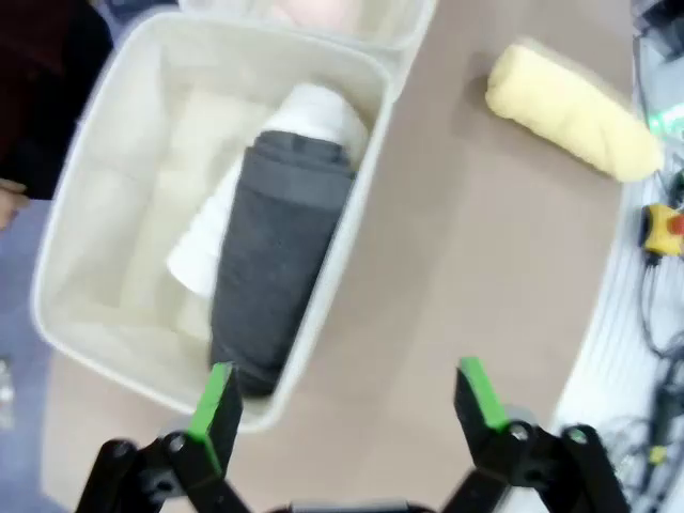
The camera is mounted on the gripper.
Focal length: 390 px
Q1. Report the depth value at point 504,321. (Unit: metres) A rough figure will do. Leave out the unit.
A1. 0.39

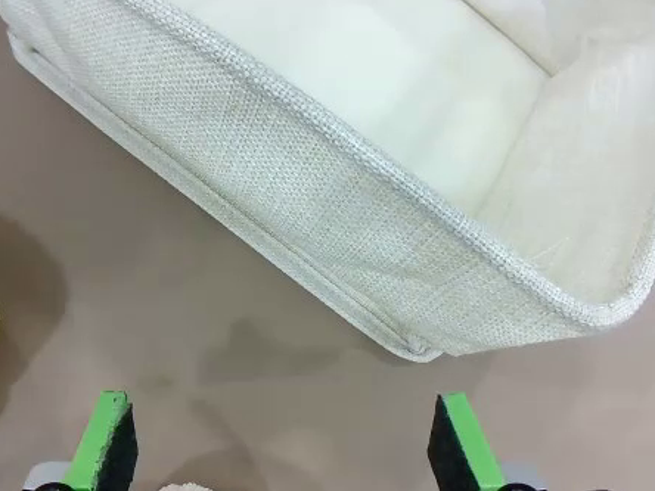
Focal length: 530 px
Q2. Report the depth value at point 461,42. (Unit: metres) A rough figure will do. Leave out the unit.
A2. 0.29

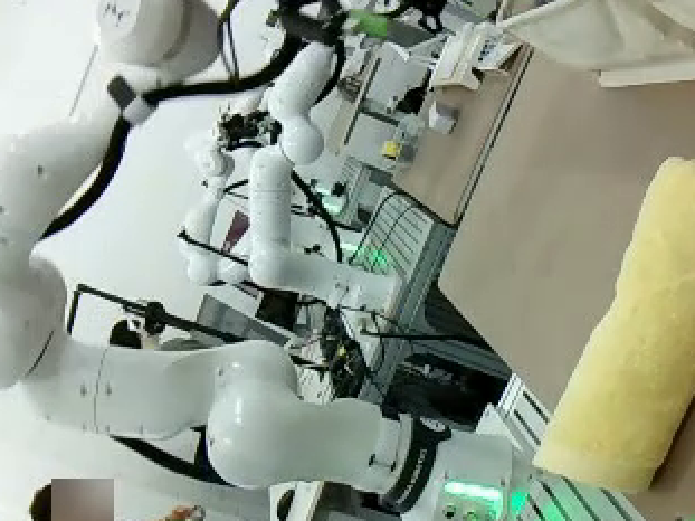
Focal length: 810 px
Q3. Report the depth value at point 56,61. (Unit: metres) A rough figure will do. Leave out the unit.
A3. 4.39

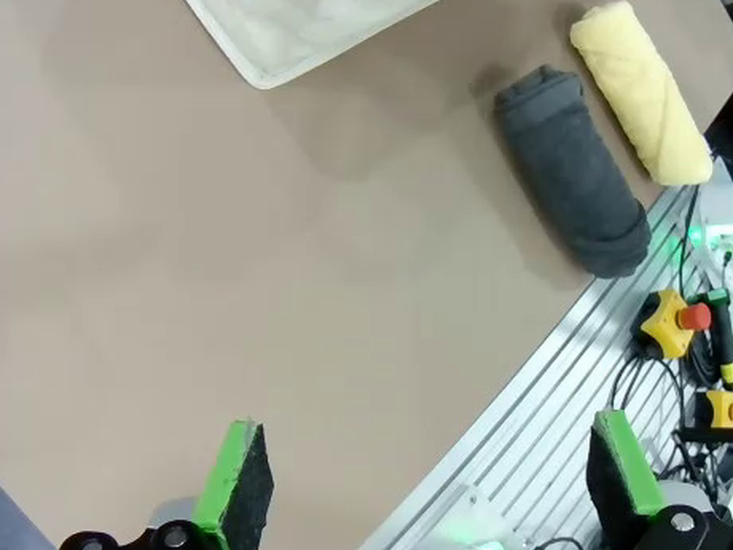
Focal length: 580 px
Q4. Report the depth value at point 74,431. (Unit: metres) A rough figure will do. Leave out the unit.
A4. 0.33

